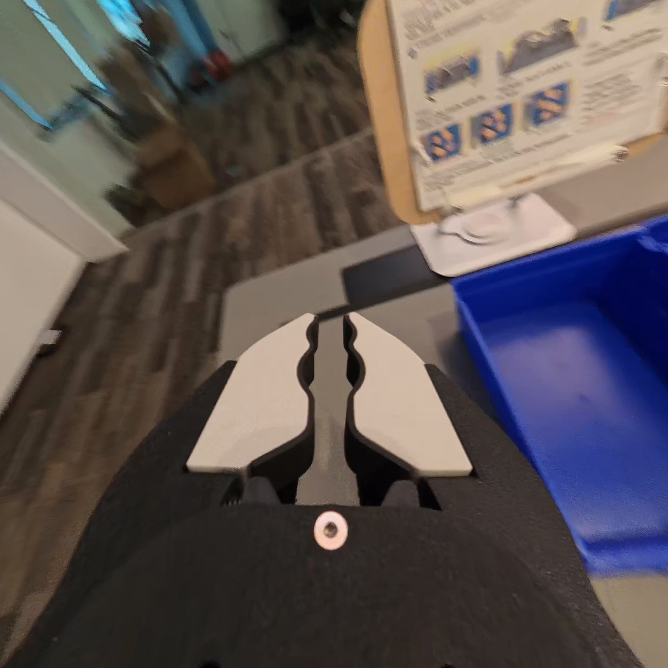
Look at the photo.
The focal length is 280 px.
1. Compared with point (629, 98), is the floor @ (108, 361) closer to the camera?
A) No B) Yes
A
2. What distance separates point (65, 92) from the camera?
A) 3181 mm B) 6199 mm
A
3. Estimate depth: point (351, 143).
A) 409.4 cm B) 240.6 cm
B
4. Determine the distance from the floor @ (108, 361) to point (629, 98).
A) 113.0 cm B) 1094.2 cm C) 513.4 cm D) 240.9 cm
D
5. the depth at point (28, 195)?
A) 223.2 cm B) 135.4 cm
A
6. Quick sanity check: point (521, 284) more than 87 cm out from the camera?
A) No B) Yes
A
